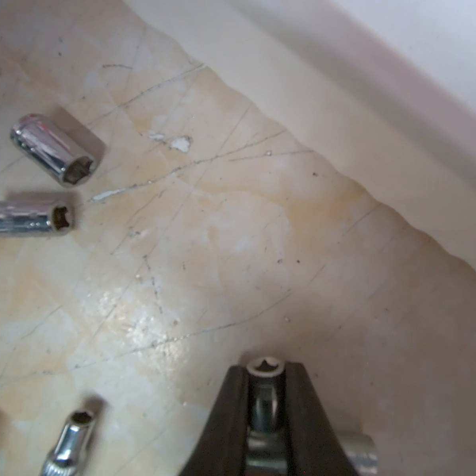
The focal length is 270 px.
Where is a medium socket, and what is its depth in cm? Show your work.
Pixel: (40, 139)
Edges: (39, 165), (65, 134)
Span in pixels = sqrt((65 - 39)^2 + (165 - 134)^2) = 40 px
True span ≈ 1.3 cm
Depth = focal length * true span / span in pixels = 270 * 1.3 / 40 = 8.8 cm
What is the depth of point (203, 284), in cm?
10.1
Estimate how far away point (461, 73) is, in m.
0.10
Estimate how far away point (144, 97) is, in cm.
10.0
